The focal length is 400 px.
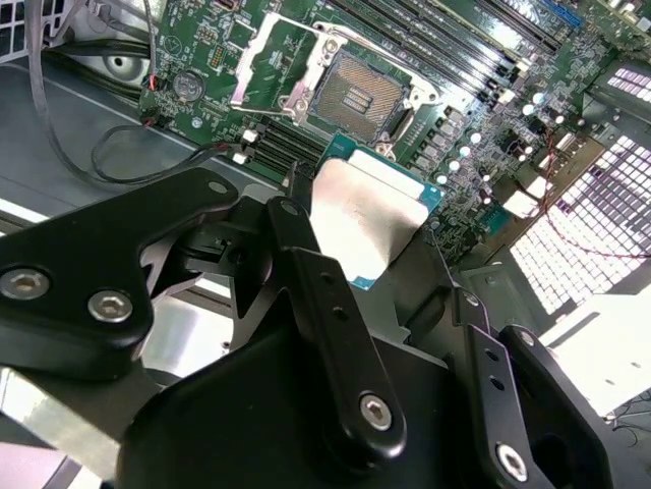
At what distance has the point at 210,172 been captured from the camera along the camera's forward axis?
0.362ft

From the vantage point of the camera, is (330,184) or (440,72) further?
(440,72)

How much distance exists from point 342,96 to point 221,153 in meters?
0.105

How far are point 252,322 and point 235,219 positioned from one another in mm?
28

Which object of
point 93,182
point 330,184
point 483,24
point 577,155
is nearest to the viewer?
point 330,184

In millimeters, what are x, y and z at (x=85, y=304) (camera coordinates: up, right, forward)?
(-10, -37, 63)

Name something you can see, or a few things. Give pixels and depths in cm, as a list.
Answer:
- green circuit board (204,46): 27.8 cm
- thin silvery metal-frame cpu cover (267,62): 28.4 cm

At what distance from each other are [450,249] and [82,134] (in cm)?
30.6

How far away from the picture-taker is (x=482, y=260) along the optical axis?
34.3 cm

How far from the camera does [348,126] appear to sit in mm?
307

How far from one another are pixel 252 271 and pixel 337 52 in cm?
21.8

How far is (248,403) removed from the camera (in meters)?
0.063

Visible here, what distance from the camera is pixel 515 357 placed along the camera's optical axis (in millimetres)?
109

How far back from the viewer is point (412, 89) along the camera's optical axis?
0.947 feet

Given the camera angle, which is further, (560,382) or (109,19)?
(109,19)

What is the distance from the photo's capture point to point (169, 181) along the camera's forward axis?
0.099 meters

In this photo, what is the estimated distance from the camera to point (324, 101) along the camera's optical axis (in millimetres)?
296

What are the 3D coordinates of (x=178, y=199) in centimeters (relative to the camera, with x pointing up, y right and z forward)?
(1.0, -3.5, 9.5)
